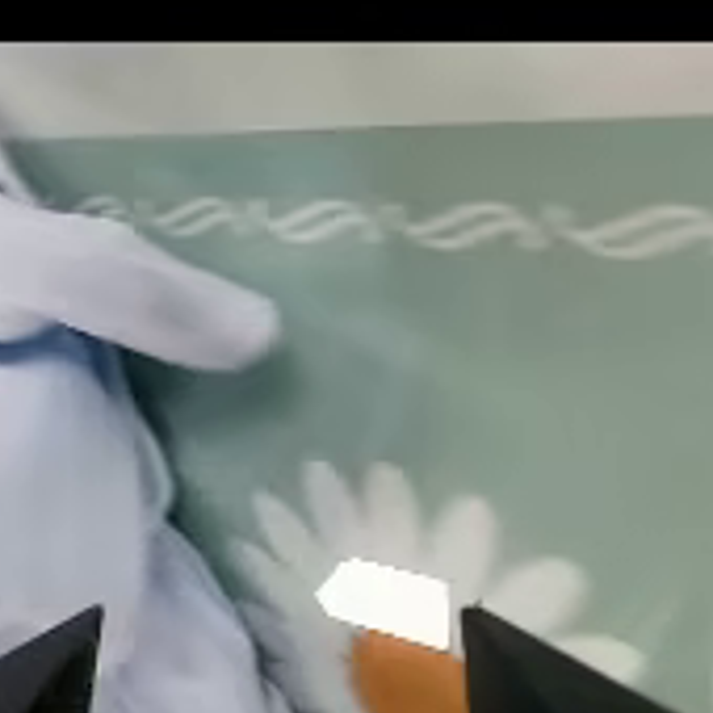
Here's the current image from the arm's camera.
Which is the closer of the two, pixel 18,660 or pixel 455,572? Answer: Pixel 18,660
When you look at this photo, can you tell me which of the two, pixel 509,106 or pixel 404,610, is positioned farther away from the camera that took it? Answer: Pixel 404,610
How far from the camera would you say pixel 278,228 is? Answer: 23.1 centimetres
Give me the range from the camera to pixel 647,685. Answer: 21.0 centimetres
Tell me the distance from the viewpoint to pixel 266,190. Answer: 23.1 centimetres
